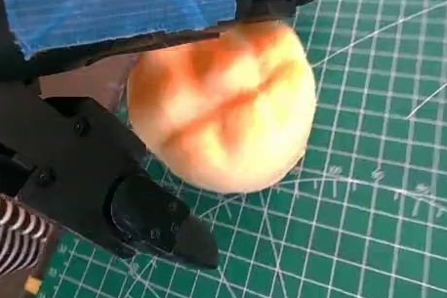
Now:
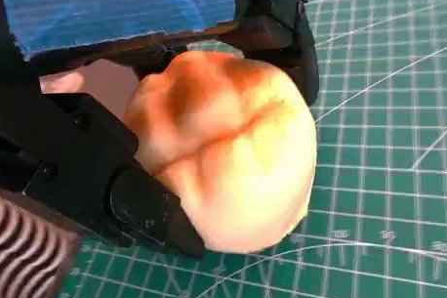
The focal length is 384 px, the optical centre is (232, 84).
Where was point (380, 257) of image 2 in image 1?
[368, 193]
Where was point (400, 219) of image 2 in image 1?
[390, 162]
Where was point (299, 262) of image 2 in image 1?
[295, 191]
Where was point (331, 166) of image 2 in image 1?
[332, 107]
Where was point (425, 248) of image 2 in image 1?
[408, 189]
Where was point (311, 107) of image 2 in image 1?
[318, 48]
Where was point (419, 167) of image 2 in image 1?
[415, 116]
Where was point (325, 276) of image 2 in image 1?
[317, 205]
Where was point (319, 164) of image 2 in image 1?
[321, 104]
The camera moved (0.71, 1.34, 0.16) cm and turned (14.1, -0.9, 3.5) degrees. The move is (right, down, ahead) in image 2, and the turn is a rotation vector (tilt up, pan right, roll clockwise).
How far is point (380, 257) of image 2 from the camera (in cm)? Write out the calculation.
Same point in image 1: (368, 193)
Lens distortion: small
Without the rotation = (368, 193) rotated by (-14.1, 0.9, -3.5) degrees = (400, 296)
Disparity in y = 296 - 257 = 39 px
Pixels from centre = 296 - 84 = 212 px
Depth = (focal length · move down - pixels from centre · move ahead) / disparity = (384 · 1.34 - 212 · 0.16) / 39 = (514.56 - 33.92) / 39 = 480.64 / 39 = 12.3 cm
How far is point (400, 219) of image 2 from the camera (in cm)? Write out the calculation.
Same point in image 1: (390, 162)
Lens distortion: small
Without the rotation = (390, 162) rotated by (-14.1, 0.9, -3.5) degrees = (419, 257)
Disparity in y = 257 - 219 = 38 px
Pixels from centre = 257 - 84 = 173 px
Depth = (focal length · move down - pixels from centre · move ahead) / disparity = (384 · 1.34 - 173 · 0.16) / 38 = (514.56 - 27.68) / 38 = 486.88 / 38 = 12.8 cm
